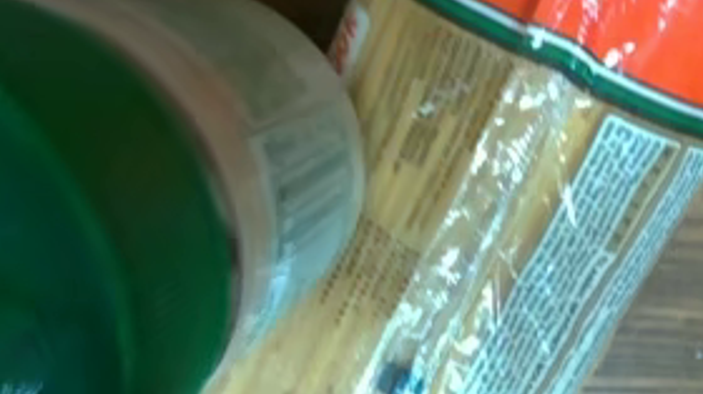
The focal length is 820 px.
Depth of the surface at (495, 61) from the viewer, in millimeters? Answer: roughly 145 mm
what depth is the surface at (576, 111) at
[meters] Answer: roughly 0.142 m
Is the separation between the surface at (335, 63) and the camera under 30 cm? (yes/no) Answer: yes
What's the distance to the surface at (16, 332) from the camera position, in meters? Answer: roughly 0.096 m
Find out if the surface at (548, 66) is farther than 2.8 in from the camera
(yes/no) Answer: yes
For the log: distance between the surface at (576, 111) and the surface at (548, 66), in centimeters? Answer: roughly 1.0 cm
